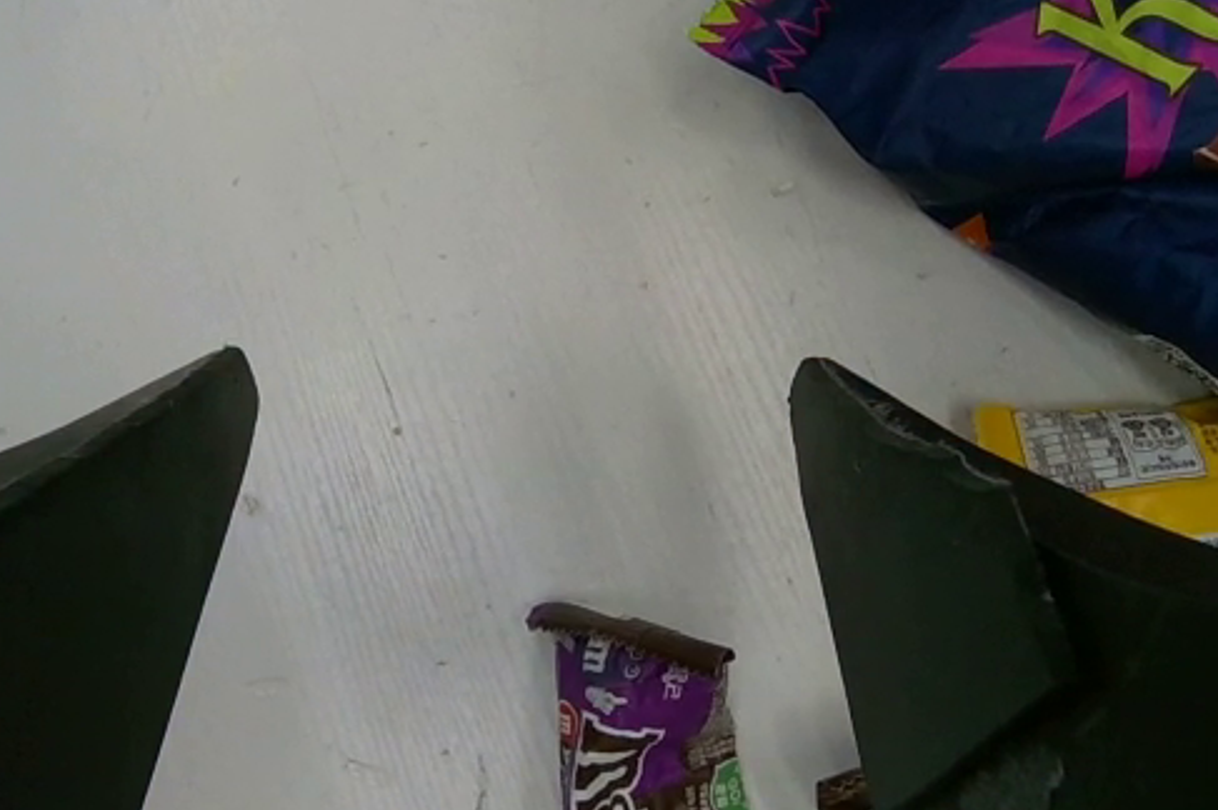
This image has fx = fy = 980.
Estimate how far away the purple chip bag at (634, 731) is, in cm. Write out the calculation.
Actual size ≈ 4.4 cm
Endpoints: (562, 742), (728, 719)
Size in the image = √((728 - 562)² + (742 - 719)²) = 168 px
Depth = focal length · actual size / size in the image = 980 · 4.4 / 168 = 25.7 cm
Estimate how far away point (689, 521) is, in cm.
27.8
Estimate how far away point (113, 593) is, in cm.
10.5
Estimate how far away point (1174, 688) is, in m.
0.06
